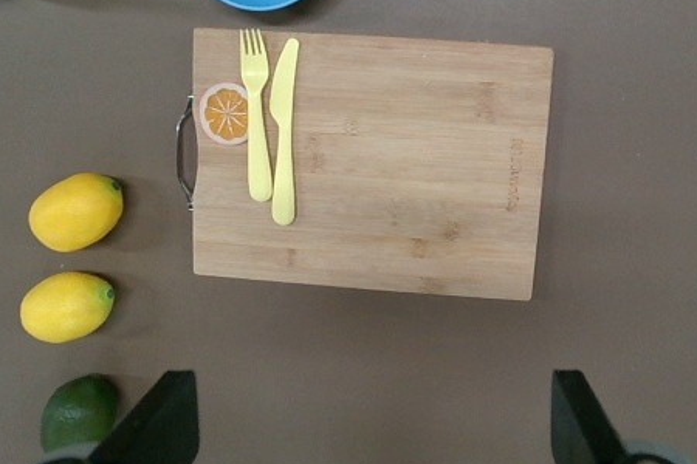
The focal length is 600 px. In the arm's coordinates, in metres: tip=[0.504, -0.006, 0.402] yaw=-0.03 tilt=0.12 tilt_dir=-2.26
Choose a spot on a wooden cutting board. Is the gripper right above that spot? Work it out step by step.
Wooden cutting board: at (420, 133)
Going straight down, the gripper lands at: (433, 147)
Offset right in the picture ≈ -0.011 m
Offset up in the picture ≈ 0.014 m
Picture right, in the arm's axes = (cos(yaw), sin(yaw)) = (cos(-0.03), sin(-0.03)) = (1.000, -0.030)
Picture up, in the arm's axes = (-sin(yaw), cos(yaw)) = (0.030, 1.000)
Move = offset right × picture right + offset up × picture up = -0.011 × (1.000, -0.030) + 0.014 × (0.030, 1.000) = (-0.011, 0.014) m
New position = tip + move = (0.504, -0.006) + (-0.011, 0.014) = (0.493, 0.008) m
Distance to move = √((-0.011)² + 0.014²) = 0.018 m
Lined up (within 0.02 m)? 0.018 < 0.02, so yes
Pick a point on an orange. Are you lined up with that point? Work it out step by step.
Orange: at (225, 102)
Going straight down, the gripper lands at: (433, 147)
Offset right in the picture ≈ -0.191 m
Offset up in the picture ≈ 0.044 m
Picture right, in the arm's axes = (cos(yaw), sin(yaw)) = (cos(-0.03), sin(-0.03)) = (1.000, -0.030)
Picture up, in the arm's axes = (-sin(yaw), cos(yaw)) = (0.030, 1.000)
Move = offset right × picture right + offset up × picture up = -0.191 × (1.000, -0.030) + 0.044 × (0.030, 1.000) = (-0.190, 0.050) m
New position = tip + move = (0.504, -0.006) + (-0.190, 0.050) = (0.314, 0.044) m
Distance to move = √((-0.190)² + 0.050²) = 0.196 m
Lined up (within 0.02 m)? 0.196 ≥ 0.02, so no
